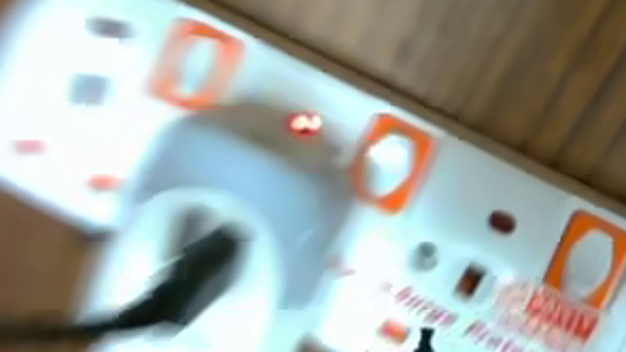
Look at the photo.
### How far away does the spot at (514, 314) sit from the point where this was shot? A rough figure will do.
Roughly 17 centimeters.

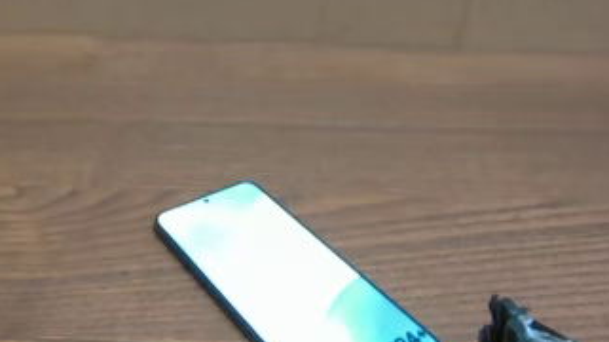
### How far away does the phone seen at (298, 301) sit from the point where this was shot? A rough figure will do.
Roughly 33 centimeters.

